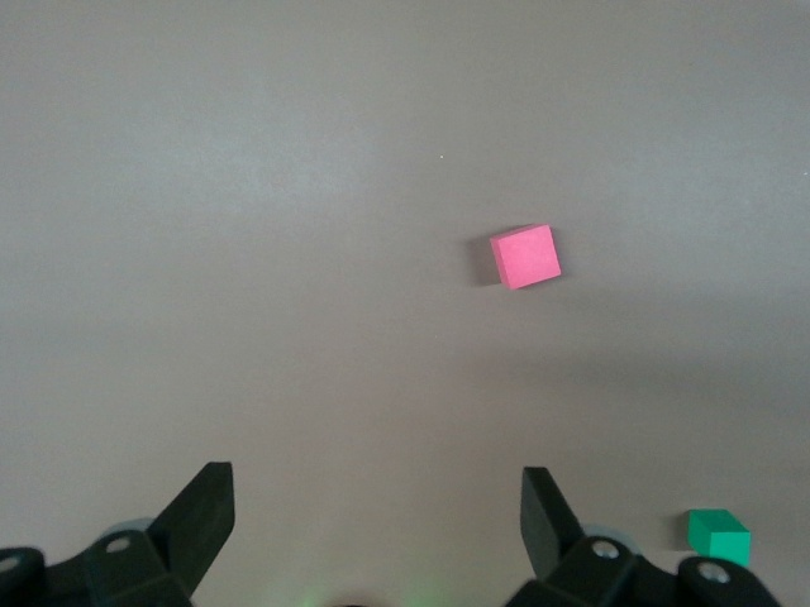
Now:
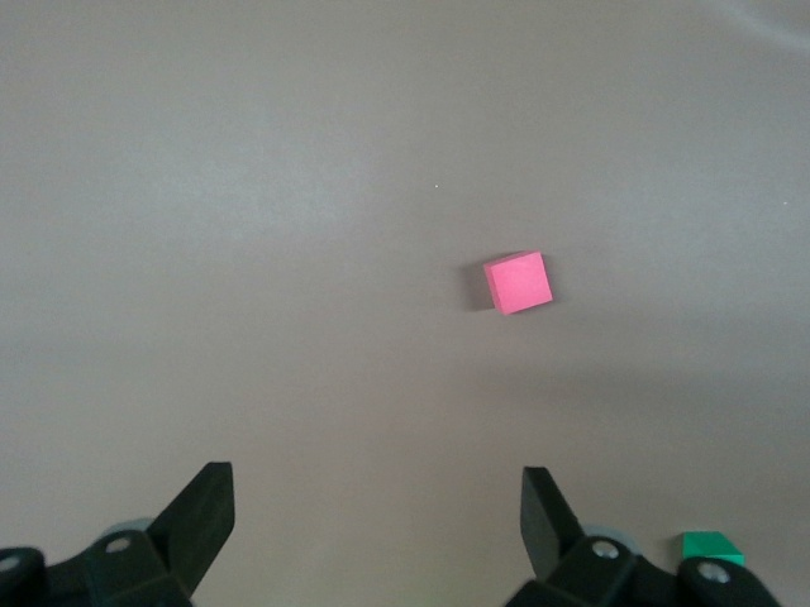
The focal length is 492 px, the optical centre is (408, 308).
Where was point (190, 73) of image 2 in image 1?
[185, 38]
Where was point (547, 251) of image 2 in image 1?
[556, 224]
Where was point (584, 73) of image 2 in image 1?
[597, 36]
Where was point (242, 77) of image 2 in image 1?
[239, 42]
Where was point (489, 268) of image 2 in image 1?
[496, 242]
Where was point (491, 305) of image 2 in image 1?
[498, 280]
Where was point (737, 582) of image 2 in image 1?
on the gripper
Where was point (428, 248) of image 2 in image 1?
[433, 221]
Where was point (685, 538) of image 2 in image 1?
[691, 515]
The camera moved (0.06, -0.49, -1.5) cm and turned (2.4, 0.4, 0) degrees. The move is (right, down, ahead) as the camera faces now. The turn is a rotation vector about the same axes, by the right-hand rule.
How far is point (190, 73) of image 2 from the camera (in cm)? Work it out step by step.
Same point in image 1: (185, 38)
Lens distortion: small
Without the rotation = (185, 38) rotated by (-2.4, -0.4, 0) degrees = (186, 63)
Shift in y = 63 - 73 = -10 px
Pixels from centre = 63 - 308 = -245 px
Depth = (focal length * move down - pixels from centre * move ahead) / shift = (492 * (-0.49) - (-245) * (-1.5)) / (-10) = (-241.08 - 367.5) / (-10) = -608.58 / (-10) = 60.9 cm
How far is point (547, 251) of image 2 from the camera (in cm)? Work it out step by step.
Same point in image 1: (556, 224)
Lens distortion: small
Without the rotation = (556, 224) rotated by (-2.4, -0.4, 0) degrees = (551, 245)
Shift in y = 245 - 251 = -6 px, too small to triangulate
Depth by eye ≈ 61.9 cm
